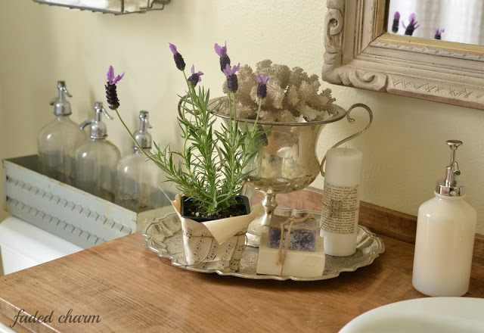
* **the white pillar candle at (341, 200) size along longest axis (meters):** 0.17
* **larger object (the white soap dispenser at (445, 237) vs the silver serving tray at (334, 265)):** silver serving tray
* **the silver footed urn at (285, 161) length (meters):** 0.28
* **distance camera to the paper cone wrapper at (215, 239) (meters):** 1.43
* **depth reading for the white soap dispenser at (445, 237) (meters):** 1.37
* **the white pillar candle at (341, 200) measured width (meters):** 0.06
